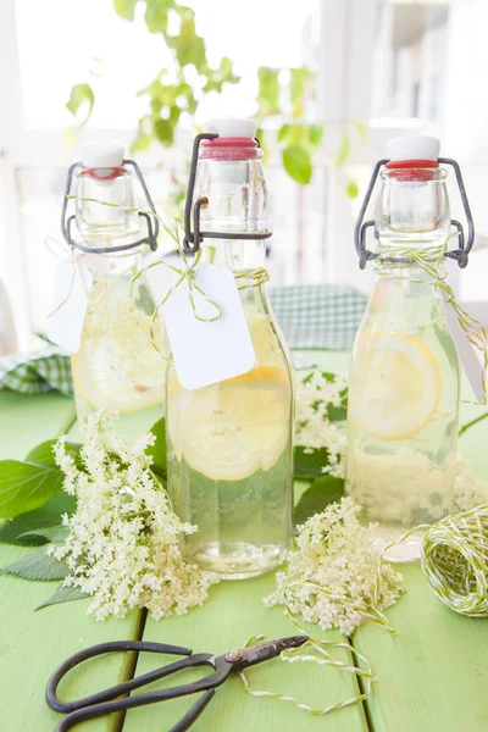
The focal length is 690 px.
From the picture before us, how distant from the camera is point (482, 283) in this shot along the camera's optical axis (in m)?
2.23

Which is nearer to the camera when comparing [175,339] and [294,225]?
[175,339]

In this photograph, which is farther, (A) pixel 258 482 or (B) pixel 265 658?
(A) pixel 258 482

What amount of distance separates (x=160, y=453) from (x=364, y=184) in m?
2.23

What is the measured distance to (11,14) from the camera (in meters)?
2.25

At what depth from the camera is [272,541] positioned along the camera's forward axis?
51 cm

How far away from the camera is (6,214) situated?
255cm

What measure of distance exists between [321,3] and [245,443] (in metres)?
2.32

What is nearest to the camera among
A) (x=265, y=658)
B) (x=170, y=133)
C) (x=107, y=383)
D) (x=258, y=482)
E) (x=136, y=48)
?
(x=265, y=658)

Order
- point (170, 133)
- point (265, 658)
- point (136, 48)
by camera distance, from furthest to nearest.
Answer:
point (136, 48) > point (170, 133) > point (265, 658)

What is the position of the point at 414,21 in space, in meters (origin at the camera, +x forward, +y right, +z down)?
(2.44, 0.60, -1.22)

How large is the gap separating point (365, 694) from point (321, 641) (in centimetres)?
5

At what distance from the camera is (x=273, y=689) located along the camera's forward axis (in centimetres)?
39

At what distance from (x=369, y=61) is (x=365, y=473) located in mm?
2259

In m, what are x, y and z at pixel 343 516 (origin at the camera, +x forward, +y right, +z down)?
(0.49, 0.07, 0.11)

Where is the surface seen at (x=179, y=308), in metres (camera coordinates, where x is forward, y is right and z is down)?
(0.46, -0.04, -0.04)

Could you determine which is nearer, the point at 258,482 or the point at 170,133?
the point at 258,482

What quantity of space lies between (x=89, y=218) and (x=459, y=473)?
39 cm

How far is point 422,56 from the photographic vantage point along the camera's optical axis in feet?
8.15

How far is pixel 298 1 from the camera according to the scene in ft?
7.86

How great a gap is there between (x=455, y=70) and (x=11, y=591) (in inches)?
100.0

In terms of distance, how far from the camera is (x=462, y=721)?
366 millimetres

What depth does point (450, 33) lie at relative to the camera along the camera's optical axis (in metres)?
2.46
